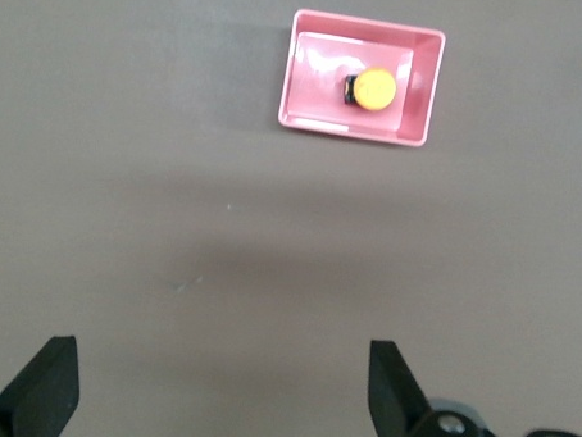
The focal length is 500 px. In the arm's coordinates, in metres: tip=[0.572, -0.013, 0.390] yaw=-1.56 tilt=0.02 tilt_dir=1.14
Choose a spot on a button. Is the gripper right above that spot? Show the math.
Button: pixel (372, 89)
Where the gripper would land: (253, 187)
Error right in the image ≈ 0.111 m
Error up in the image ≈ 0.103 m
Image right, in the arm's axes = (cos(yaw), sin(yaw)) = (cos(-1.56), sin(-1.56)) = (0.011, -1.000)
Image up, in the arm's axes = (-sin(yaw), cos(yaw)) = (1.000, 0.011)
Move = error right × image right + error up × image up = 0.111 × (0.011, -1.000) + 0.103 × (1.000, 0.011) = (0.104, -0.110) m
New position = tip + move = (0.572, -0.013) + (0.104, -0.110) = (0.676, -0.123) m
Distance to move = √(0.104² + (-0.110)²) = 0.151 m
Lined up (within 0.02 m)? 0.151 ≥ 0.02, so no
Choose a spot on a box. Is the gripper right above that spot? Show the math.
Box: pixel (307, 81)
Where the gripper would land: (253, 187)
Error right in the image ≈ 0.059 m
Error up in the image ≈ 0.116 m
Image right, in the arm's axes = (cos(yaw), sin(yaw)) = (cos(-1.56), sin(-1.56)) = (0.011, -1.000)
Image up, in the arm's axes = (-sin(yaw), cos(yaw)) = (1.000, 0.011)
Move = error right × image right + error up × image up = 0.059 × (0.011, -1.000) + 0.116 × (1.000, 0.011) = (0.117, -0.058) m
New position = tip + move = (0.572, -0.013) + (0.117, -0.058) = (0.689, -0.071) m
Distance to move = √(0.117² + (-0.058)²) = 0.131 m
Lined up (within 0.02 m)? 0.131 ≥ 0.02, so no
